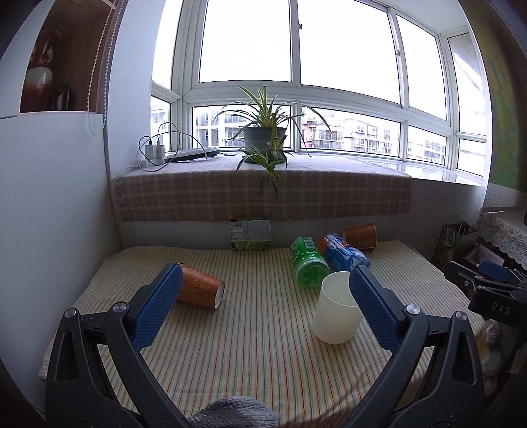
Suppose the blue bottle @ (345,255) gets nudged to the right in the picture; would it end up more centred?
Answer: no
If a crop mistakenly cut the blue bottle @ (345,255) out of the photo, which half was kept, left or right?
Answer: left
